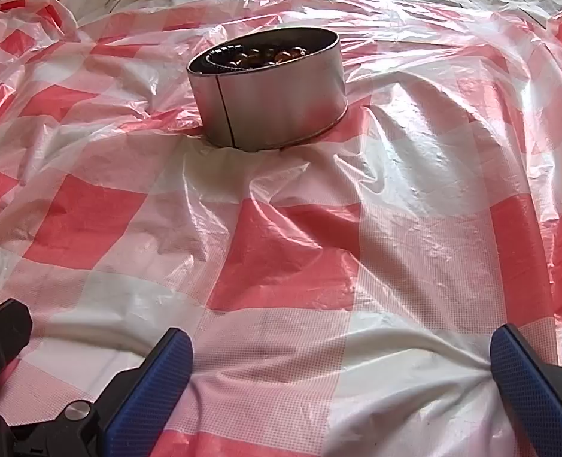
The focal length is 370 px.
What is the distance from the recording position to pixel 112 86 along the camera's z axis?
27.7 cm

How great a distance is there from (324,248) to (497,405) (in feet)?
0.284

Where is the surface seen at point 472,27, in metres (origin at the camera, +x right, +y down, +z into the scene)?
(0.210, -0.236, 0.337)

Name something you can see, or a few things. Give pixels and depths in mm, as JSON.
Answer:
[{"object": "round metal tin", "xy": [274, 99], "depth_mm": 191}]

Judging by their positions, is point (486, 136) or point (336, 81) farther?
point (336, 81)

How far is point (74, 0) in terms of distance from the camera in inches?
21.71

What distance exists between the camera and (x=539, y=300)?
0.098m

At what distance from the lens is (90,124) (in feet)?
0.747

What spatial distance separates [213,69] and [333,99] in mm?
77

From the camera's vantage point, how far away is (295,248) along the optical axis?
147mm

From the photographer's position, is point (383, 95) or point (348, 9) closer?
point (383, 95)

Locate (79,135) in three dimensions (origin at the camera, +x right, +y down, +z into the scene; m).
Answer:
(-0.137, -0.061, 0.216)

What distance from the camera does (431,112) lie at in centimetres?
18.9

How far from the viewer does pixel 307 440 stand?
0.278 ft

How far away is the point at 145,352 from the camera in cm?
11.6

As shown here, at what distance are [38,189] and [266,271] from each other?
151mm

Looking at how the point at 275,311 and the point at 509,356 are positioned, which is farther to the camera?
the point at 275,311

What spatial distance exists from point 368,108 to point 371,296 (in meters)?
0.131
